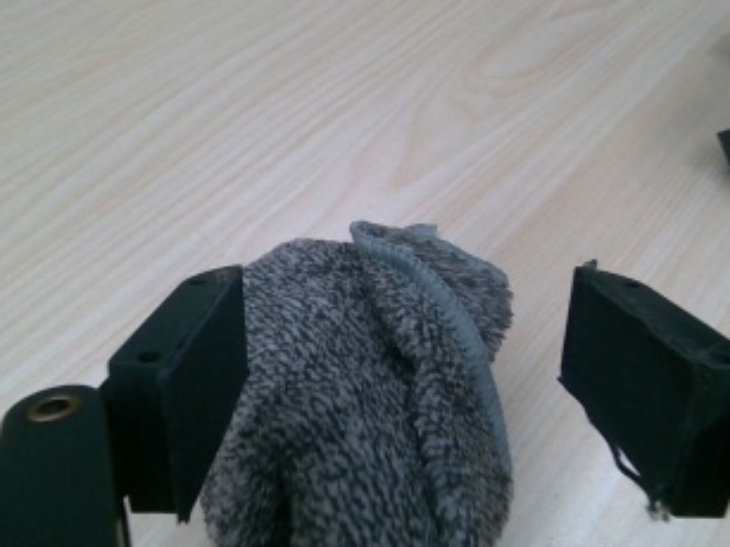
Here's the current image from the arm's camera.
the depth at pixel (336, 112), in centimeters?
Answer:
Approx. 25.6 cm
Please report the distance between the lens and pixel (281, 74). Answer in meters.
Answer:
Approx. 0.271 m
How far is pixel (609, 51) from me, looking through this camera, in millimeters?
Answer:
Approx. 281 mm
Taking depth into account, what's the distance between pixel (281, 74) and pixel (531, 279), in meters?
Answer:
Approx. 0.167 m
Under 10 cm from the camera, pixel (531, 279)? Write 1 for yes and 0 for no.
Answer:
0
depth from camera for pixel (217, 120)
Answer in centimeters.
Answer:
Approx. 25.4 cm
